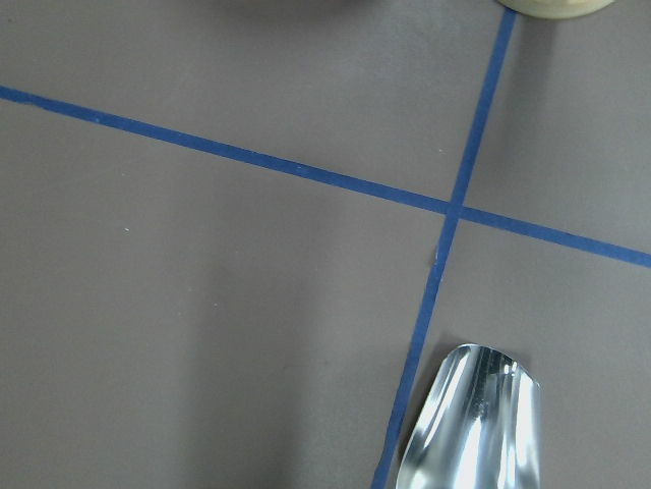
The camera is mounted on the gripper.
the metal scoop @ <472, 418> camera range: 0.34m
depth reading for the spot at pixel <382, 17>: 0.36m
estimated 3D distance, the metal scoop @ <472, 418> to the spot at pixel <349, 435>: 0.09m
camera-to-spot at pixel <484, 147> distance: 0.35m
